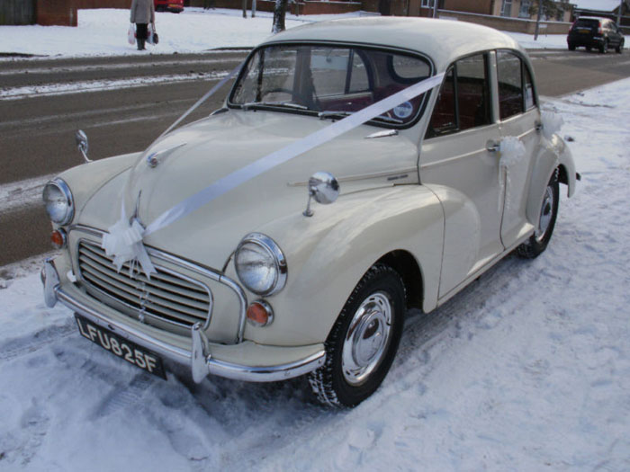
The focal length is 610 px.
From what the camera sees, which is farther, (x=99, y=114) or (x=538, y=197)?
(x=99, y=114)

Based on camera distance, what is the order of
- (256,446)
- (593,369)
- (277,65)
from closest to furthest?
(256,446), (593,369), (277,65)

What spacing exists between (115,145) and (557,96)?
10.3 meters

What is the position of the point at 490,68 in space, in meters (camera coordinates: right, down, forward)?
(1.17, -1.11, 4.07)

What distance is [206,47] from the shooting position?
1923 cm

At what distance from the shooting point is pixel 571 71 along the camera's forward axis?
19828 millimetres

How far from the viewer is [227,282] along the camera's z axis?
8.65ft

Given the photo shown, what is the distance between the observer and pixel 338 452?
2797 millimetres

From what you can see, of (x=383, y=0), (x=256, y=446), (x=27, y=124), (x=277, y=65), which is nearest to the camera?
(x=256, y=446)

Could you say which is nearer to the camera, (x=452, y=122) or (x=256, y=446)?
(x=256, y=446)

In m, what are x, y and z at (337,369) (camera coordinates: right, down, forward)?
(0.10, 0.63, 2.88)

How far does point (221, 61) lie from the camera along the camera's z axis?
16047 millimetres

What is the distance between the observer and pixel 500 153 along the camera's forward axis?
4.02m

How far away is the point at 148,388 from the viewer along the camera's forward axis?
317cm

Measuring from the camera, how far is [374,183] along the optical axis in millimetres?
3281

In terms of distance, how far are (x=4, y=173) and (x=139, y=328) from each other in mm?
4486

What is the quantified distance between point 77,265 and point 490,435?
2246mm

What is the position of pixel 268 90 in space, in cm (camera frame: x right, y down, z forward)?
(-31, -99, 416)

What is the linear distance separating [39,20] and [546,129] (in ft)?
62.1

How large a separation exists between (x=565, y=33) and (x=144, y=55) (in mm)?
39705

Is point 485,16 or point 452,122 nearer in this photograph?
point 452,122

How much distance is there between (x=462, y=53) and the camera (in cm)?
381

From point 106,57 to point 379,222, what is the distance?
14028 millimetres
